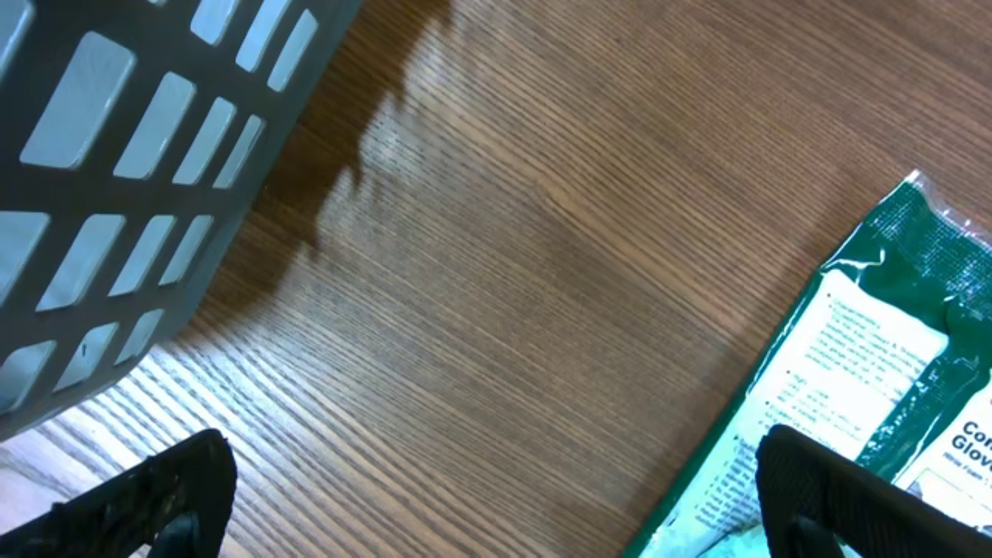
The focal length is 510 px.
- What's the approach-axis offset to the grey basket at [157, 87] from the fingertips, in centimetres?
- 6.2 centimetres
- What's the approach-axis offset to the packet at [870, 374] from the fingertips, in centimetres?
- 8.9 centimetres
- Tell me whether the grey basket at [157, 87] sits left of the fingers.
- yes
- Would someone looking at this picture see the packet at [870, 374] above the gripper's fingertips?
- yes
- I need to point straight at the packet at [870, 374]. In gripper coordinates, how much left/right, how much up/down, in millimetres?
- right 146 millimetres and down 47 millimetres
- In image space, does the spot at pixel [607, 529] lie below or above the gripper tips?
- below
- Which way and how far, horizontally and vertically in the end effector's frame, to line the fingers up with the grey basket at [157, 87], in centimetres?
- left 8.5 centimetres and up 6.1 centimetres
